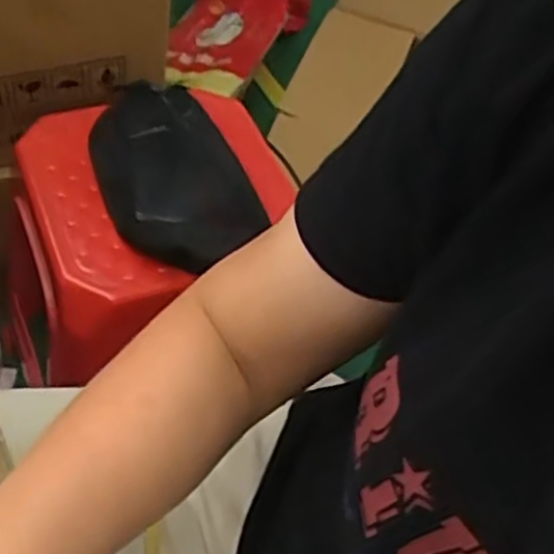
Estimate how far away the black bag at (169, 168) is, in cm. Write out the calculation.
Edge pixels: (117, 94), (225, 256)
Physical size ≈ 20.3 cm
Apparent size = √((225 − 117)² + (256 − 94)²) = 195 px
Focal length ≈ 750 px
Distance = focal length × physical size ÷ apparent size = 750 × 20.3 ÷ 195 = 78.1 cm
